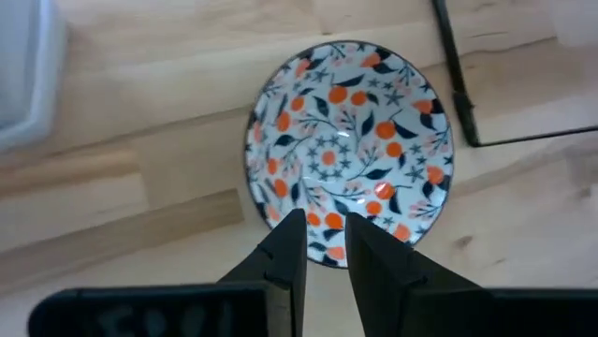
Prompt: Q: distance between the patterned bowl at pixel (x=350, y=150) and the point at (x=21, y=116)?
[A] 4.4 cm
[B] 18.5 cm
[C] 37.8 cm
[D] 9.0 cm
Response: B

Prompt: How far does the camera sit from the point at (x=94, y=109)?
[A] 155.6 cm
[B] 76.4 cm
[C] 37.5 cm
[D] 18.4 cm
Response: D

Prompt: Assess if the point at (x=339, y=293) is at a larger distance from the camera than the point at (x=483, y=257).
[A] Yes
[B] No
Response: B

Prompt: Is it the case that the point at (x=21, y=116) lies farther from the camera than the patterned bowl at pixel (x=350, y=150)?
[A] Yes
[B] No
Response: B

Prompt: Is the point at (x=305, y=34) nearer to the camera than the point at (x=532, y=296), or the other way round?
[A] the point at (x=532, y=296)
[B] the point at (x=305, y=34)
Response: A

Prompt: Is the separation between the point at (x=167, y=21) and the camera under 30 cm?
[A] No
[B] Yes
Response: B

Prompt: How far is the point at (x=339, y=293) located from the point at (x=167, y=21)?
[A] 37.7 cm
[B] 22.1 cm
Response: B

